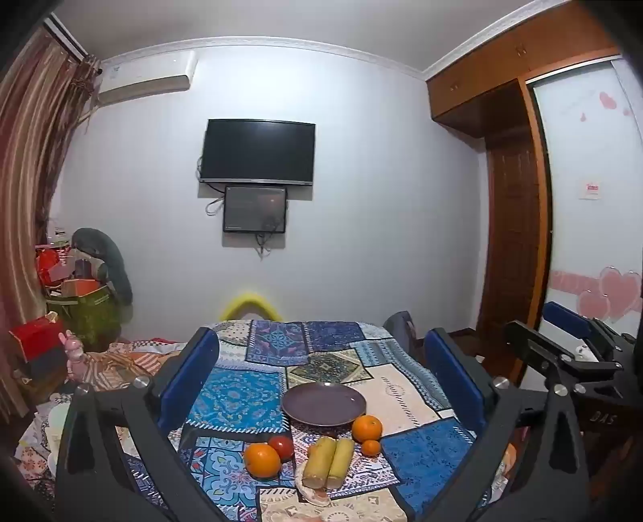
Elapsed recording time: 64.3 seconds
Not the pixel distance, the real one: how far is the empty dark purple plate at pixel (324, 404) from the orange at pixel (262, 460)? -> 251 mm
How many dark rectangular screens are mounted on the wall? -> Two screens
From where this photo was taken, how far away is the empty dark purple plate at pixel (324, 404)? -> It's roughly 516 mm from the lens.
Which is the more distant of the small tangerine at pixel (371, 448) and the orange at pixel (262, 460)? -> The small tangerine, by depth.
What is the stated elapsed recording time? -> The stated elapsed recording time is 64.3 seconds.
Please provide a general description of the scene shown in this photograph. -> The photograph shows a room with pale walls, a patterned curtain on the left and wooden cabinetry on the right. In the foreground, a surface covered with a colourful patchwork cloth holds a dark plate and several fruit-like objects. Black and blue gripper parts extend into the view from both sides.
